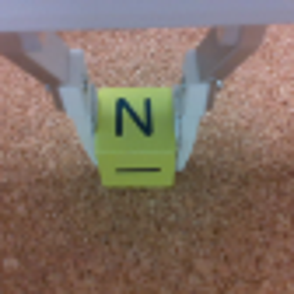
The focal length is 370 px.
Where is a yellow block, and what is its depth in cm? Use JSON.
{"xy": [134, 141], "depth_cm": 16.3}
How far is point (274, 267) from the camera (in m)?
0.160
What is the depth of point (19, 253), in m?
0.167
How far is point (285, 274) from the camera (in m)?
0.159
